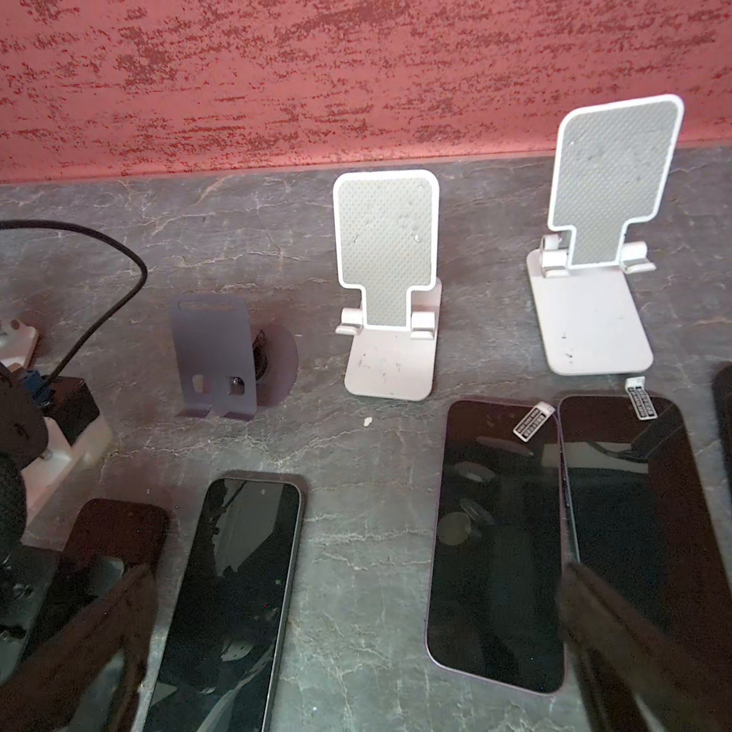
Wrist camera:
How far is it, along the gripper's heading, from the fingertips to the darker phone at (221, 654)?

approx. 7.9 cm

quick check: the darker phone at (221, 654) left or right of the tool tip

left

